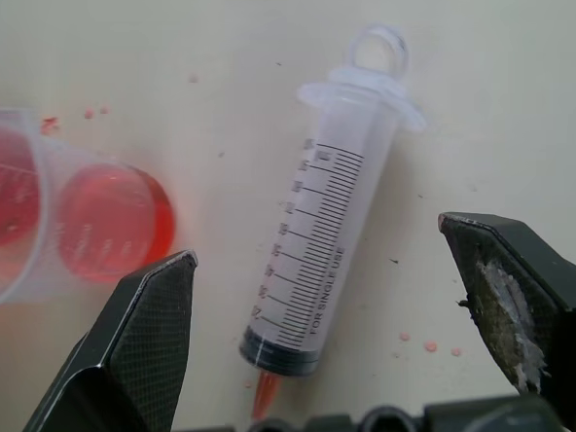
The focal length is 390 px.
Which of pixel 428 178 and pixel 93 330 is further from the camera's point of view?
pixel 428 178

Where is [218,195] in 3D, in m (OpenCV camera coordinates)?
(-0.036, -0.011, 0.202)

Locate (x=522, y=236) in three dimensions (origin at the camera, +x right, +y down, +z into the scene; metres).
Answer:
(0.045, 0.004, 0.074)

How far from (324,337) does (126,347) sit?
0.392ft

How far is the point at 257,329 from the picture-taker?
165 mm

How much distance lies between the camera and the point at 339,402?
0.591ft

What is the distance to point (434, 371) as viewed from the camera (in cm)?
17.2

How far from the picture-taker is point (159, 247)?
19.8 centimetres

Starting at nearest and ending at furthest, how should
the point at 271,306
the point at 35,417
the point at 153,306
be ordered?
1. the point at 35,417
2. the point at 153,306
3. the point at 271,306

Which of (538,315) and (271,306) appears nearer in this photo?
(538,315)

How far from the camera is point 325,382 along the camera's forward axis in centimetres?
18.2

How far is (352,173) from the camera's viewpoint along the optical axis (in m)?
0.157

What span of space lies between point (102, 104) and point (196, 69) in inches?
2.44

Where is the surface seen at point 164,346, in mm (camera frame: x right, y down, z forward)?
(-25, 27, 78)

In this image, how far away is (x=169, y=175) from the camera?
20.9cm

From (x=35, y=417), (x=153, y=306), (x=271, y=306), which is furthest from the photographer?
(x=271, y=306)

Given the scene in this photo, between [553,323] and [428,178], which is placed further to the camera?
[428,178]

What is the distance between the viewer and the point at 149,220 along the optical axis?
0.190 metres

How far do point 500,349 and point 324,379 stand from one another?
0.120 metres

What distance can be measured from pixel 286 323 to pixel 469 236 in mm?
95

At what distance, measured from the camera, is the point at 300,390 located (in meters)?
0.183

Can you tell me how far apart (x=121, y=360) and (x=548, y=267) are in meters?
0.074
